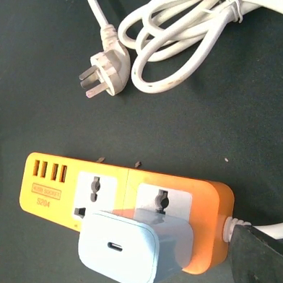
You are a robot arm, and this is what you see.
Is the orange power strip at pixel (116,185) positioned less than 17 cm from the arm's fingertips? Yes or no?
Yes.
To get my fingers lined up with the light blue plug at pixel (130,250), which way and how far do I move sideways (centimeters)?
Right: 0.8 cm.
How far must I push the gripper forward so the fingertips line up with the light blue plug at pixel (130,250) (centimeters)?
1.7 cm.
